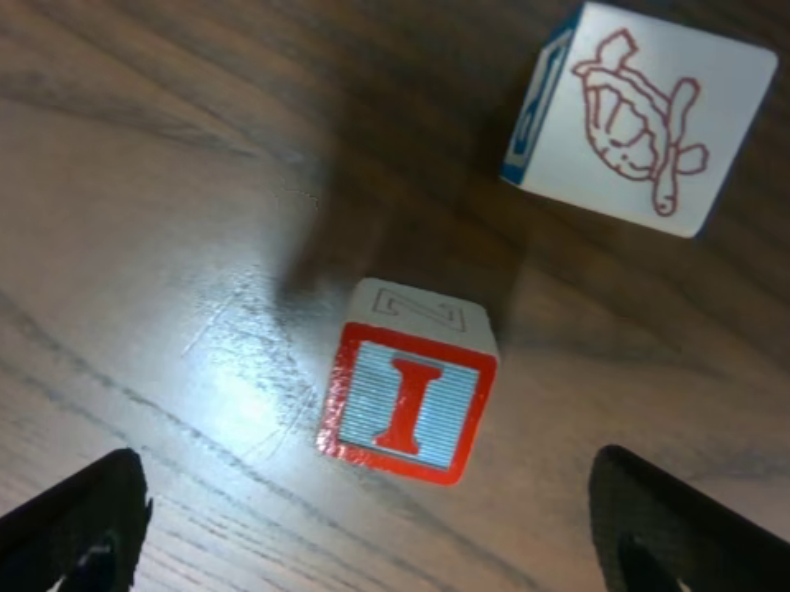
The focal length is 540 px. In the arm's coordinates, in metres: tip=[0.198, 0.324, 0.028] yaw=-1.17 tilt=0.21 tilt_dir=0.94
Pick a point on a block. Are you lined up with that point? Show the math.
Block: pixel (415, 367)
Where the gripper would land: (365, 456)
Gap right in the image ~ 0.009 m
Gap up in the image ~ 0.020 m
Image right, in the arm's axes = (cos(yaw), sin(yaw)) = (cos(-1.17), sin(-1.17)) = (0.390, -0.921)
Image up, in the arm's axes = (-sin(yaw), cos(yaw)) = (0.921, 0.390)
Move = gap right * image right + gap up * image up = 0.009 * (0.390, -0.921) + 0.020 * (0.921, 0.390) = (0.022, 0.000) m
New position = tip + move = (0.198, 0.324) + (0.022, 0.000) = (0.220, 0.324) m
Length of the move = sqrt(0.022**2 + 0.000**2) = 0.022 m
Lined up (within 0.02 m)? 0.022 >= 0.02, so no
